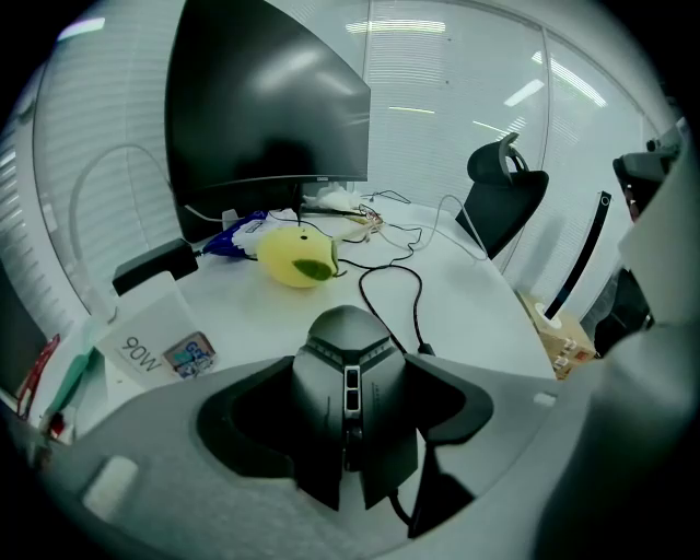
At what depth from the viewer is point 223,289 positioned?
0.570 feet

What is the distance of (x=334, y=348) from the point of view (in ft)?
0.327

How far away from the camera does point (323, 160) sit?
343 mm

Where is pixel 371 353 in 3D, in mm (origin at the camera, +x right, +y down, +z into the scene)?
(14, 50, 101)

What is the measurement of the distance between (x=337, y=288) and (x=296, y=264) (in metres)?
0.067

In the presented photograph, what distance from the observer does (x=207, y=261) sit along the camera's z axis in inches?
8.46

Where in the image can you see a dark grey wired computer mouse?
[347, 341]

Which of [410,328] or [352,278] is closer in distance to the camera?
[410,328]

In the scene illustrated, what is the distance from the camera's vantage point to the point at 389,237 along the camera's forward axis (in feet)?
1.208

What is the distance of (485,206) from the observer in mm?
453

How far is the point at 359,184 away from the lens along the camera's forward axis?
1.033 meters

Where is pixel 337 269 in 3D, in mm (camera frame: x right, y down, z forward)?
(-14, -9, 180)

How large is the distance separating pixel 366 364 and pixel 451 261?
0.940 ft

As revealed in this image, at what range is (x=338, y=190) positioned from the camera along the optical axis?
48.4 cm

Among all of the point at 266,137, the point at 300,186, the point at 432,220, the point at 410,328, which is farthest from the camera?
the point at 432,220

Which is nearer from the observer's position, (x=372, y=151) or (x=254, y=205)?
(x=254, y=205)

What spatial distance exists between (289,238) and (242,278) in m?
0.097

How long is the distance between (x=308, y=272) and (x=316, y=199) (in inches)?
15.17
